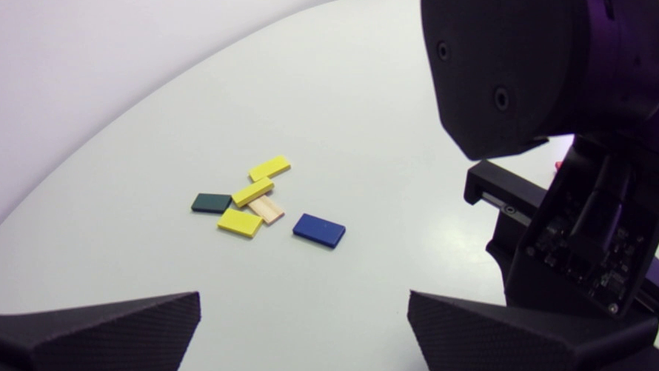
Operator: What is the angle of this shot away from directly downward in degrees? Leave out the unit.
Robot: 45
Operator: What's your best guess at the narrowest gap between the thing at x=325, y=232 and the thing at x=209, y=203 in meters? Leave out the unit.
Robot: 0.079
